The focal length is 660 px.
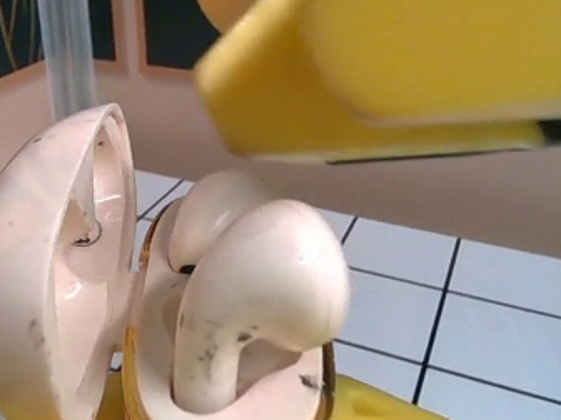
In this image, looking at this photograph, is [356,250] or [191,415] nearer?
[191,415]

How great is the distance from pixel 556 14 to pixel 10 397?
5.9 cm

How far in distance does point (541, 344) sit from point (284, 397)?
51.0 cm

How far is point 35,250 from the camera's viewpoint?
5.9 cm

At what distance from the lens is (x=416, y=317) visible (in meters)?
0.549

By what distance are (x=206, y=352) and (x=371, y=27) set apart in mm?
33

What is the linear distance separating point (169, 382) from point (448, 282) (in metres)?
0.551

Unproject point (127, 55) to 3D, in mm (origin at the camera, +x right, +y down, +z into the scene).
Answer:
(-185, -187, 776)

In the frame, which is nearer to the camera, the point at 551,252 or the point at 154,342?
the point at 154,342

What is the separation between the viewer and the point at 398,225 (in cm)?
67.3

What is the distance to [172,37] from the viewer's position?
0.744 metres

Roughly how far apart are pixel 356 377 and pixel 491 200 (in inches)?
11.60

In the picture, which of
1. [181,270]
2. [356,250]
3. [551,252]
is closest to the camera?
[181,270]

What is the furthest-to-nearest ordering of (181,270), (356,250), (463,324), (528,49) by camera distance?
1. (356,250)
2. (463,324)
3. (181,270)
4. (528,49)

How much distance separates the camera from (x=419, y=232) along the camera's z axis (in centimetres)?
66.5

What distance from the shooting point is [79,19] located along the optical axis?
760mm

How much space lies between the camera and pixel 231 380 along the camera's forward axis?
0.064 metres

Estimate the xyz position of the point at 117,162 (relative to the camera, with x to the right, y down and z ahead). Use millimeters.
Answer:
(-24, -7, 95)

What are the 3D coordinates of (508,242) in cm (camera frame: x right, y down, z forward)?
(23.1, 3.2, 70.7)

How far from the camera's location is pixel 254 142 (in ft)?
0.307

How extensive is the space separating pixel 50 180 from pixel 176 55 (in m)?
0.713

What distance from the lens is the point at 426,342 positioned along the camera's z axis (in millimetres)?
523
